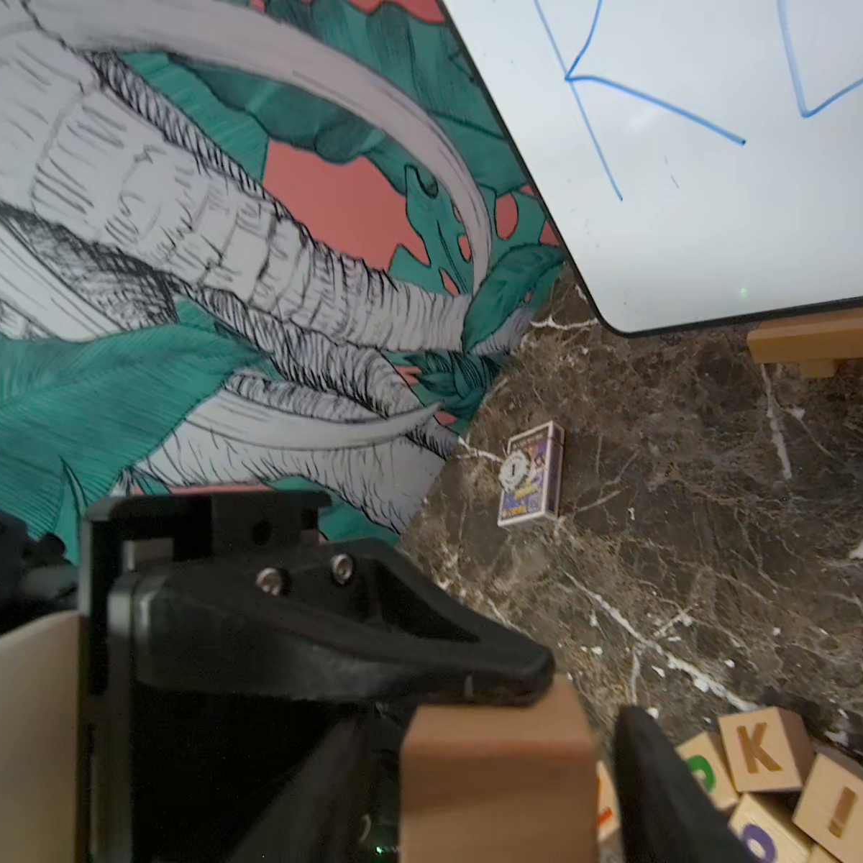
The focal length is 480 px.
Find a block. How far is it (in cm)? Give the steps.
Location: (767, 744)
Edge pixels: (727, 758), (811, 744)
Span in the image = √((811 - 727)² + (758 - 744)²) = 85 px
Physical span ≈ 3.7 cm
Depth = focal length · physical span / span in the image = 480 · 3.7 / 85 = 20.9 cm
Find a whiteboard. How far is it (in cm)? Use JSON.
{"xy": [772, 154], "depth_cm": 22.9}
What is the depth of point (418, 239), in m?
0.56
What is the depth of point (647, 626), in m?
0.32
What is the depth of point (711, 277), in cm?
29.3
